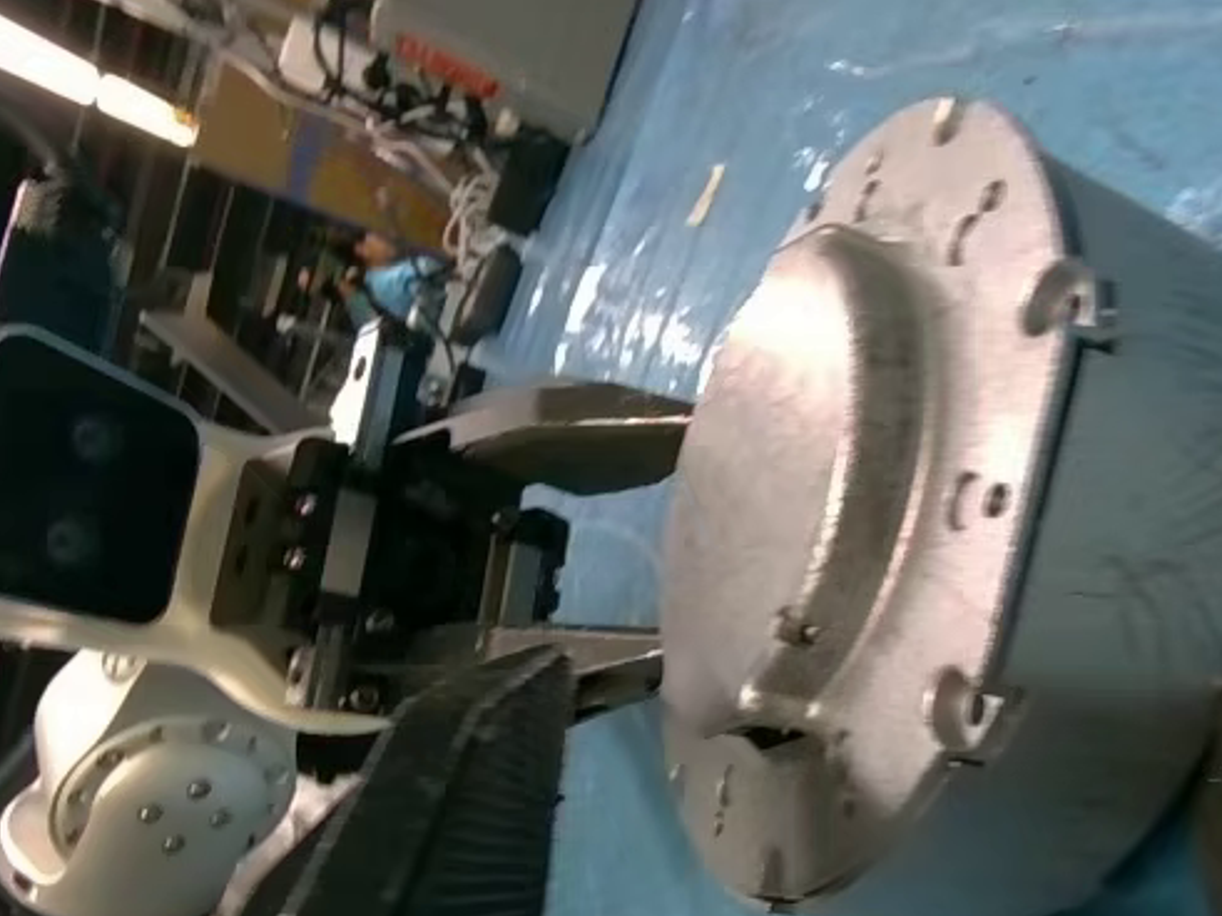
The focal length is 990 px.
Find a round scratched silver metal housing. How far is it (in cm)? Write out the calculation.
Location: (976, 479)
Opposite edges: (820, 913), (1098, 188)
Span in pixels = √((1098 - 820)² + (913 - 188)²) = 776 px
Actual span ≈ 7.3 cm
Distance from the camera = focal length · actual span / span in pixels = 990 · 7.3 / 776 = 9.3 cm
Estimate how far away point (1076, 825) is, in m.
0.091
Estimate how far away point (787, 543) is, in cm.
10.0
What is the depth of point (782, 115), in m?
0.316
